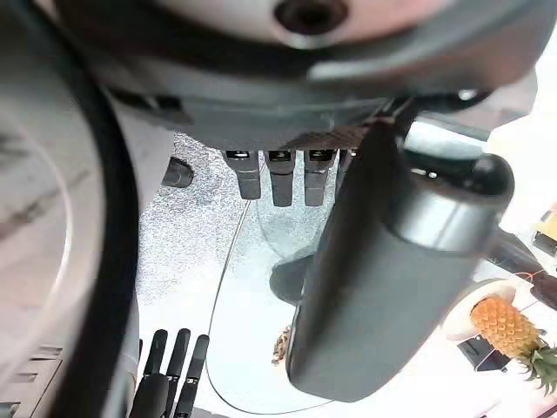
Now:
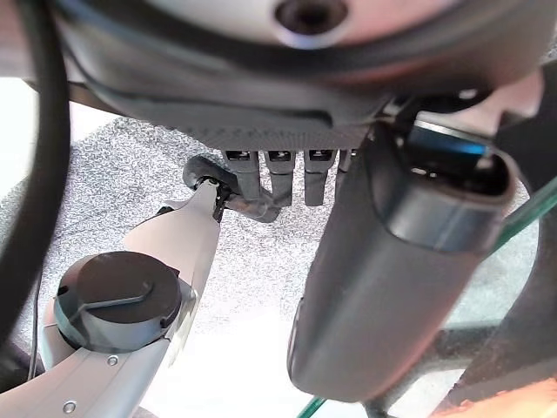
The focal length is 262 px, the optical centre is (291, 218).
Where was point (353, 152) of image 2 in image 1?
on the gripper
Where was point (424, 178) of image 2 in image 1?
on the gripper
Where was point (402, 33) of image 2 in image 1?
on the gripper
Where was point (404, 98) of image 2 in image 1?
on the gripper
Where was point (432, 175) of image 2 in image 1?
on the gripper
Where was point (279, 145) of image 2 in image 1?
on the gripper
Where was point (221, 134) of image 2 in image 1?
on the gripper
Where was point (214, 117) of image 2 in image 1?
on the gripper
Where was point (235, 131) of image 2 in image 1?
on the gripper
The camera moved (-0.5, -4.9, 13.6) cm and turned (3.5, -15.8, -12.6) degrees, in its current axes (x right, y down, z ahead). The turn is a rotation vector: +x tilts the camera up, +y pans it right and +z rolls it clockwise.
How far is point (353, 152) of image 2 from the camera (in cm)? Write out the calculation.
In image 1: it moves with the camera, so can't triangulate
Depth ≈ 10.7 cm
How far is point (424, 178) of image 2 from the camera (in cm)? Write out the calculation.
In image 1: it moves with the camera, so can't triangulate
Depth ≈ 4.3 cm
